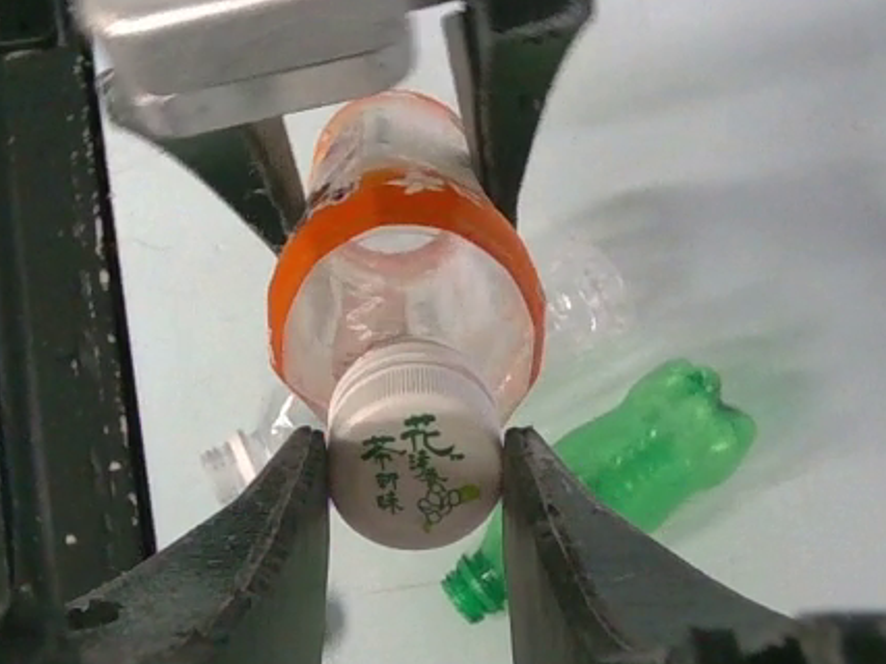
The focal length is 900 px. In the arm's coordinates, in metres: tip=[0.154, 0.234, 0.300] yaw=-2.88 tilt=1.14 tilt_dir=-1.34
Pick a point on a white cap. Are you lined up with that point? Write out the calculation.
White cap: at (413, 445)
Going straight down, the gripper lands at: (416, 442)
Error right in the picture ≈ -0.001 m
Error up in the picture ≈ -0.002 m
Picture right, in the arm's axes = (cos(yaw), sin(yaw)) = (cos(-2.88), sin(-2.88)) = (-0.966, -0.259)
Picture up, in the arm's axes = (-sin(yaw), cos(yaw)) = (0.259, -0.966)
Move = error right * picture right + error up * picture up = -0.001 * (-0.966, -0.259) + (-0.002) * (0.259, -0.966) = (0.000, 0.002) m
Target = tip + move = (0.154, 0.234) + (0.000, 0.002) = (0.154, 0.236) m
Length of the move = sqrt(0.000^2 + 0.002^2) = 0.002 m
Lined up (within 0.02 m)? 0.002 < 0.02, so yes
